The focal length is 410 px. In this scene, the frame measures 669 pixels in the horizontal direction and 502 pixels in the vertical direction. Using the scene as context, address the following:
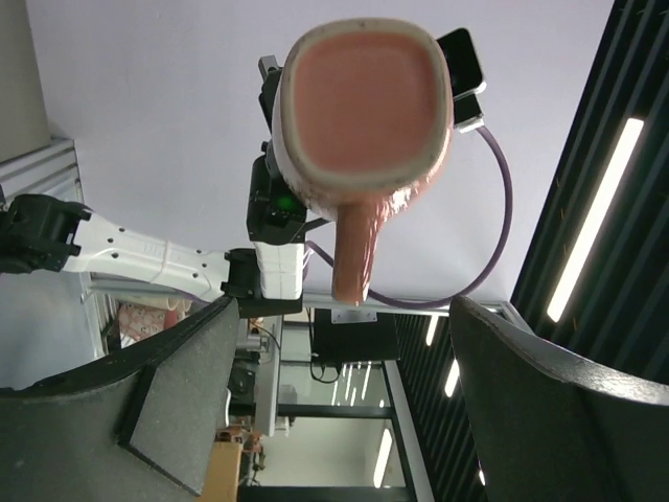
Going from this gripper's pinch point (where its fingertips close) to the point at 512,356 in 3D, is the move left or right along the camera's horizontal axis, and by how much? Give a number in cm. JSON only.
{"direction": "right", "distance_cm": 3.7}

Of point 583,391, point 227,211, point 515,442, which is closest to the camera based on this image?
point 583,391

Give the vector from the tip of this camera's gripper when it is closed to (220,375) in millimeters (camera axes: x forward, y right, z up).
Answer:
(-27, -37, -18)

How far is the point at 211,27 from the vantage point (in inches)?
26.14

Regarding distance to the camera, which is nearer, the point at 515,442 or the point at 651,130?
the point at 515,442

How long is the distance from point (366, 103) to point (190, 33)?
0.689 metres

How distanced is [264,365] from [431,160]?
44.71 inches

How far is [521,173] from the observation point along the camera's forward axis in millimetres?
807

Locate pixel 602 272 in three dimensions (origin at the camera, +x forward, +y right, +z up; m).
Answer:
(2.051, 1.332, -0.105)

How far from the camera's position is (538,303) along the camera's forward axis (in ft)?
8.762

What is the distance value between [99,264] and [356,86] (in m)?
0.492

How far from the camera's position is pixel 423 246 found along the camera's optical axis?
34.82 inches

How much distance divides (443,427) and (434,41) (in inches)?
165.59

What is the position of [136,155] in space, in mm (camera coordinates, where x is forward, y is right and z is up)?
(749, -376, 178)

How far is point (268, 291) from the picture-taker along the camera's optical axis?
0.561 m

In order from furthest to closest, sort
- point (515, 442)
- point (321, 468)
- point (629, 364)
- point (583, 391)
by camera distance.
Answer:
point (321, 468) > point (629, 364) > point (515, 442) > point (583, 391)

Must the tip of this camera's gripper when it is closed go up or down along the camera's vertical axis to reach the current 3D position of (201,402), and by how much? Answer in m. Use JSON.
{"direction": "down", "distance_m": 0.021}

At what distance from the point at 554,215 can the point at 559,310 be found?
25.07 inches

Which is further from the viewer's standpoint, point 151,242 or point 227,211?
point 227,211

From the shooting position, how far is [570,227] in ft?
7.935

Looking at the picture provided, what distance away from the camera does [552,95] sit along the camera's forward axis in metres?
0.742

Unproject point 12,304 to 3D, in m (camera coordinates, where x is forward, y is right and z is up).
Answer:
(0.610, -0.495, -0.080)

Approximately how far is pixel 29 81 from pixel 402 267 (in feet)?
2.422

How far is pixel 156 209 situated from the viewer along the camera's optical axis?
80.1cm

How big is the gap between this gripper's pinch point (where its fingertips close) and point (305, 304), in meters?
0.740

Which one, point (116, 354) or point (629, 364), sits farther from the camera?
point (629, 364)

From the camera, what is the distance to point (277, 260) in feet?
1.594
